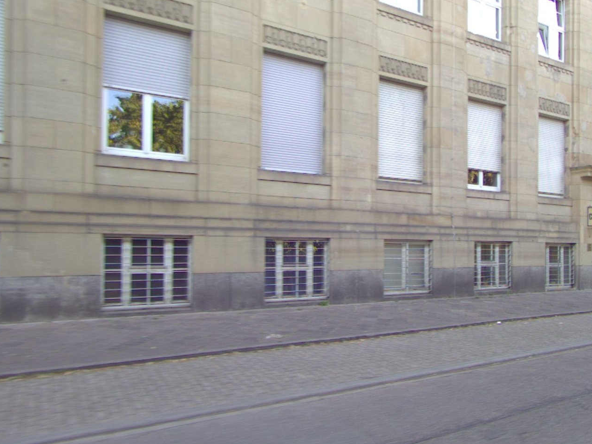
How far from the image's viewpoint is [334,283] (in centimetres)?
1097

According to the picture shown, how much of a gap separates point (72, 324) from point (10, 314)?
1.07m

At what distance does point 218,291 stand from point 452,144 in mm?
7812

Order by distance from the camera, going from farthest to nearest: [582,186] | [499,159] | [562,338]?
[582,186]
[499,159]
[562,338]

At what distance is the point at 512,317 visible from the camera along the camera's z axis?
9.63 metres

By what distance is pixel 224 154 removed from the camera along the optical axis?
9.96 metres

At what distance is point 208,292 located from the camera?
31.4 ft

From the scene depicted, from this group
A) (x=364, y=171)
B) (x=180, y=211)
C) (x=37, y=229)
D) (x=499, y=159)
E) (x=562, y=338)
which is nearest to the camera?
(x=562, y=338)

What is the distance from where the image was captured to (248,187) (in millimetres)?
10204

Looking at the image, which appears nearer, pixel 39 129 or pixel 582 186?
pixel 39 129

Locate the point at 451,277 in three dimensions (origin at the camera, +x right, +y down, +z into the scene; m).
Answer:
(4.40, 1.53, 12.73)

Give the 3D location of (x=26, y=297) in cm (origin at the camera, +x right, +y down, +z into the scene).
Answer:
(-465, 127, 814)

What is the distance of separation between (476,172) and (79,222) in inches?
436

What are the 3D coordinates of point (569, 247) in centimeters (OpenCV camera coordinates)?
(951, 83, 1544)

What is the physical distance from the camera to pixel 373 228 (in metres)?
11.6

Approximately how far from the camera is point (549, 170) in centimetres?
1564

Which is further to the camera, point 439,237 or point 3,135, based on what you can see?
point 439,237

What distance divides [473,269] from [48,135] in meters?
11.3

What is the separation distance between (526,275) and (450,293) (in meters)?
3.35

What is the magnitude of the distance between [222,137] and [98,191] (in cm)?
267

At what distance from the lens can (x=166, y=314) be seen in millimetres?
9123

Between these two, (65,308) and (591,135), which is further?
(591,135)

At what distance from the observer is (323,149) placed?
11340mm
